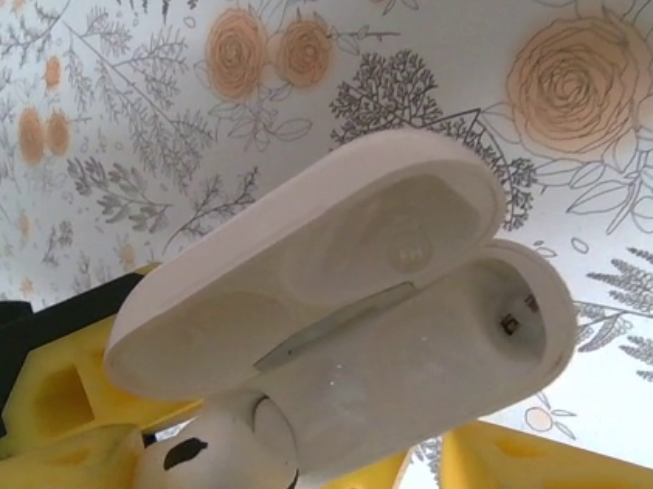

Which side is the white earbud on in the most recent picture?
left
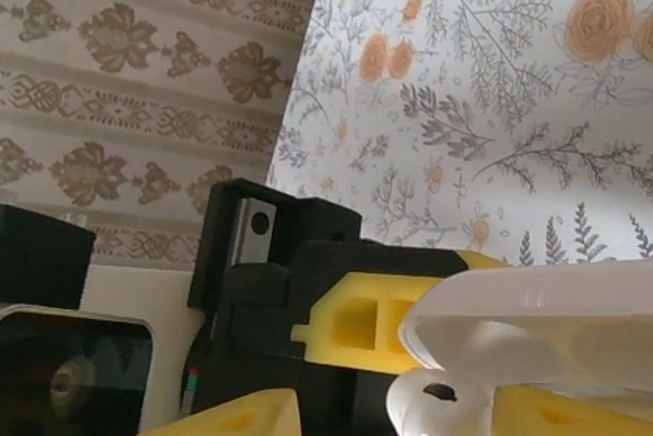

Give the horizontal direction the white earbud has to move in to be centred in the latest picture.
left
